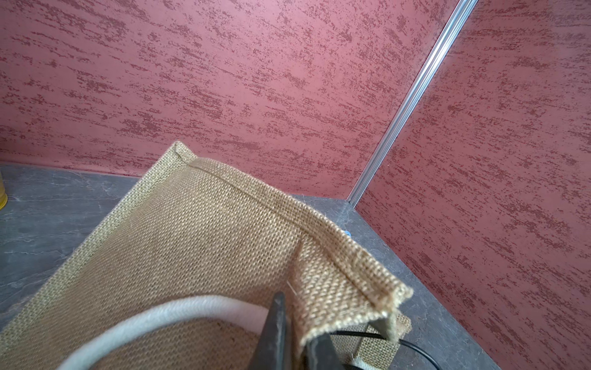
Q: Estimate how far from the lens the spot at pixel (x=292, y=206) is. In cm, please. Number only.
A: 13.0
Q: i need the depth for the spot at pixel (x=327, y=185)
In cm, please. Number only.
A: 81.9
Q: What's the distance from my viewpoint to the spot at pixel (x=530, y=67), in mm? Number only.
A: 525
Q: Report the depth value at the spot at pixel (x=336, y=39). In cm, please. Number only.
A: 53.3
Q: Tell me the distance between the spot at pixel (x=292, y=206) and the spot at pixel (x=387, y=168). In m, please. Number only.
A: 0.786
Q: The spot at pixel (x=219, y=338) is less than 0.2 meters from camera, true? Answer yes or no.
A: Yes.
